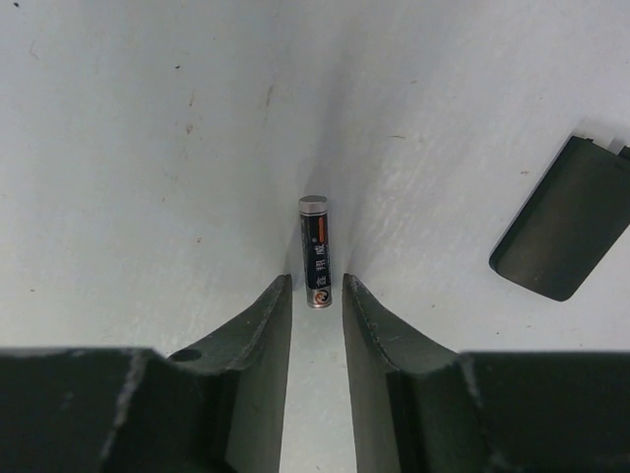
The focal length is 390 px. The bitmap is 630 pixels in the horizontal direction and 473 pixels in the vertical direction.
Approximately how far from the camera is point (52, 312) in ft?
0.518

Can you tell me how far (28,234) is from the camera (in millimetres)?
145

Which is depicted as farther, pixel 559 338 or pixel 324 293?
pixel 559 338

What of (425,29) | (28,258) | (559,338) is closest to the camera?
(425,29)

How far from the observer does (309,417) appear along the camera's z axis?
0.185 metres

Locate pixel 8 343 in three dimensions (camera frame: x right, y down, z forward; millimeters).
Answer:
(-133, 44, 162)

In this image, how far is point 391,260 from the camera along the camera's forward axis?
0.155 m

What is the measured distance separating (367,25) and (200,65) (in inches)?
2.20

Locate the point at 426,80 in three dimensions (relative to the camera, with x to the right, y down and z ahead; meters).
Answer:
(0.036, -0.054, 0.129)

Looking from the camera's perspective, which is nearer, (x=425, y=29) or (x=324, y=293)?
(x=425, y=29)

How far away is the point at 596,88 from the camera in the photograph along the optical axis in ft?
0.434

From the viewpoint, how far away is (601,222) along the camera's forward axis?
146 millimetres

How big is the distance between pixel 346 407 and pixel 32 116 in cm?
17.3

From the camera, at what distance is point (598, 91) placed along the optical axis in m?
0.133

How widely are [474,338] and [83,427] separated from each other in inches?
6.61

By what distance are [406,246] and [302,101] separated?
0.221 ft

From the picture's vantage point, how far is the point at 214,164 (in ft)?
0.451

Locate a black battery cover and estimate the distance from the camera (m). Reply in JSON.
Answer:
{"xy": [561, 232], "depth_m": 0.147}
